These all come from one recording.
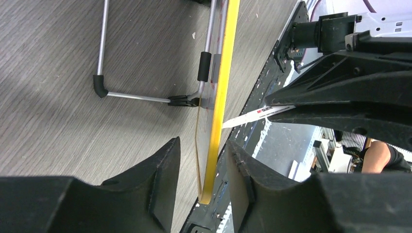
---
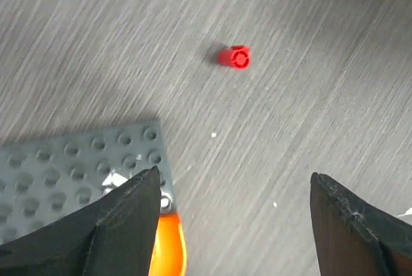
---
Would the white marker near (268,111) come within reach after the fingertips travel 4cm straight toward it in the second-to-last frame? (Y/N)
N.

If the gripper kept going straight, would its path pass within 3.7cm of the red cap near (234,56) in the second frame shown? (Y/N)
Y.

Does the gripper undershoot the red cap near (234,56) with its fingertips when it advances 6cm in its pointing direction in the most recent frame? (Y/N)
Y.

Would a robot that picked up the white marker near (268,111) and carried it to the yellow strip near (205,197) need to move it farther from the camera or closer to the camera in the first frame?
Closer.

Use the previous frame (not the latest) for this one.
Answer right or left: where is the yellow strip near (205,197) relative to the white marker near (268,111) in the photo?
Left.

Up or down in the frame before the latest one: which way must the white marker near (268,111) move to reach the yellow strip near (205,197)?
Down.

